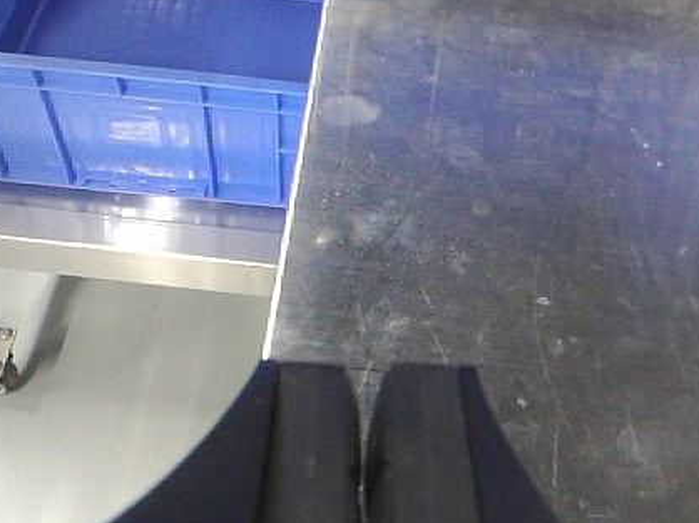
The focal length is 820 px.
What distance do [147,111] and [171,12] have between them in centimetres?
29.9

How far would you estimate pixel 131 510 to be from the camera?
84mm

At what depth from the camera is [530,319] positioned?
0.287 meters

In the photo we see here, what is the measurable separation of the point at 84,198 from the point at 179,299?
0.450 meters

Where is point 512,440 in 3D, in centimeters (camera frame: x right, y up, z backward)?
(5.1, -5.6, -26.3)

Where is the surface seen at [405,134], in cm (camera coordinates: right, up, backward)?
(2.2, 5.1, -33.0)

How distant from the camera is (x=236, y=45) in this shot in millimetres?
925

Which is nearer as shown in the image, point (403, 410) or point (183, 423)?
point (403, 410)

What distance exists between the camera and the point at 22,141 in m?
0.761

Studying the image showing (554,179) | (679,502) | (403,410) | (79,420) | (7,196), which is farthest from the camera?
(79,420)

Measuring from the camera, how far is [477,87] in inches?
13.65

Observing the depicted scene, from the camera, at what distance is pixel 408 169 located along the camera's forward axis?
320 mm

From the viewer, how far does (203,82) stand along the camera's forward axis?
0.661 meters

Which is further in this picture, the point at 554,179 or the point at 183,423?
the point at 183,423

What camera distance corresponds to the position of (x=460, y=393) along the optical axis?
110 mm

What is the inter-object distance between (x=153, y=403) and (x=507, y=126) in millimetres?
907

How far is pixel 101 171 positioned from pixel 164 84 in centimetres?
16.0

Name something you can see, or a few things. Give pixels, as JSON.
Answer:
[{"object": "crate", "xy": [114, 62]}]
